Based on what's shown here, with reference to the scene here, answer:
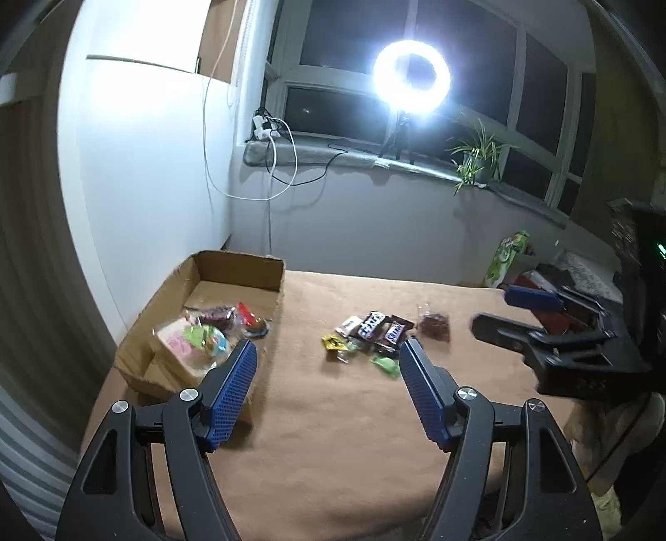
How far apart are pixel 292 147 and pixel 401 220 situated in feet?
1.468

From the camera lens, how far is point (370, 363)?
1.098 feet

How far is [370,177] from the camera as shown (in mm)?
788

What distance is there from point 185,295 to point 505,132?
2010 millimetres

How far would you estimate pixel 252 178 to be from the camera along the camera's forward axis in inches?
30.44

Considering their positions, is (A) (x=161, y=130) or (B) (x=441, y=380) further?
(A) (x=161, y=130)

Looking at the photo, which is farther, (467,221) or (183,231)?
(467,221)

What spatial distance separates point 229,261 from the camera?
0.407 metres

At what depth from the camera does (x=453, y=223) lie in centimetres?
87.8

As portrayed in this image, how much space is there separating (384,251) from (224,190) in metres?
0.601

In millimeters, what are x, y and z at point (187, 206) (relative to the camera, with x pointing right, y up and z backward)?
(-309, 154, -487)

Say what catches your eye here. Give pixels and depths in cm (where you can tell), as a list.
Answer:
- plant (479, 158): 71.2 cm
- ring light (412, 77)
- open cardboard box (246, 271): 41.4 cm
- green packet (385, 366): 32.7 cm
- green carton (506, 258): 89.0 cm
- tan cloth (333, 437): 23.7 cm

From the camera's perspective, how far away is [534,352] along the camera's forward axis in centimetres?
9.8

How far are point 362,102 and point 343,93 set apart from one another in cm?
13.1

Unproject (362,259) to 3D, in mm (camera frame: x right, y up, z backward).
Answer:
(130, 63, -948)

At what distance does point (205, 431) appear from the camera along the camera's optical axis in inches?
2.38

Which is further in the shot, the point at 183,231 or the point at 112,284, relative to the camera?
the point at 183,231

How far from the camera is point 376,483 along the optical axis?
0.194 m
